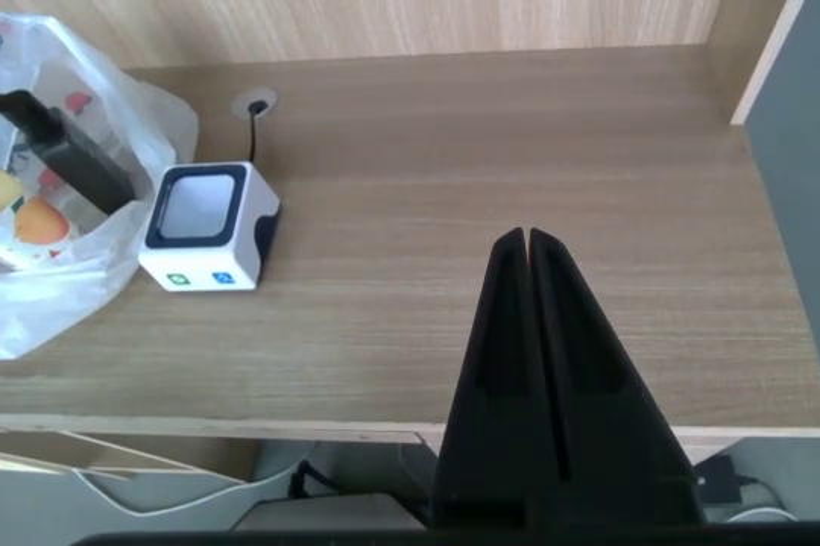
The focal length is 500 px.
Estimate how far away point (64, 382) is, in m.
0.435
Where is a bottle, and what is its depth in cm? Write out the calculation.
Location: (64, 146)
Edges: (48, 166), (80, 130)
Apparent size = √((80 - 48)² + (166 - 130)²) = 48 px
Physical size ≈ 4.9 cm
Distance = focal length × physical size / apparent size = 500 × 4.9 / 48 = 51.0 cm
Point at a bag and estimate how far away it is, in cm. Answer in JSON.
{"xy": [53, 293], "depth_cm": 44.3}
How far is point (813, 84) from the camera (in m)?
1.647
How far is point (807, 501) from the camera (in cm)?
102.2
